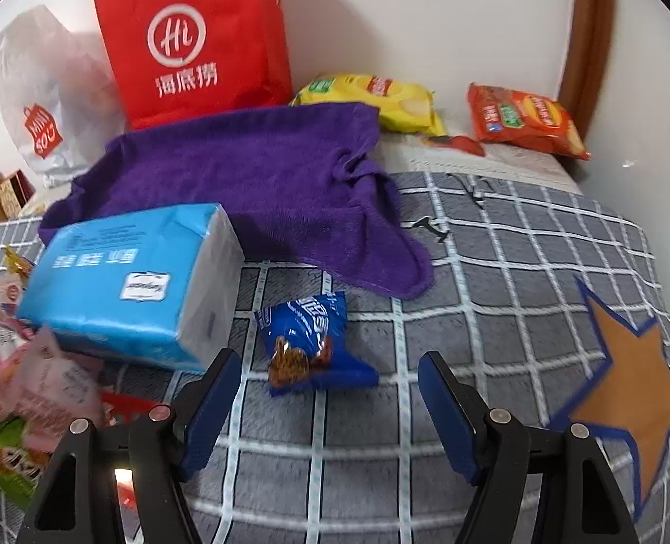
1. Depth ordering question: the surface at <164, 413> in front of the checked blanket at <493, 256> relative to the camera? Return a boolean.
True
2. What's the depth of the surface at <340, 418> in this frame? Report lengths in centimetres.
13.5 cm or so.
3. What is the depth value of the surface at <461, 343>? Report lengths in centimetres.
15.4 cm.
4. How far is the surface at <416, 137> from me, looking through this camera? Report lengths in centimetres.
Looks like 32.1 cm.
5. From where the camera stands, is the surface at <234, 64> or the surface at <119, 217> closer?
Going with the surface at <119, 217>.
6. How far is it from the surface at <340, 418> over to the checked blanket at <493, 256>? Report lengths in centimetres.
That's roughly 15.1 cm.
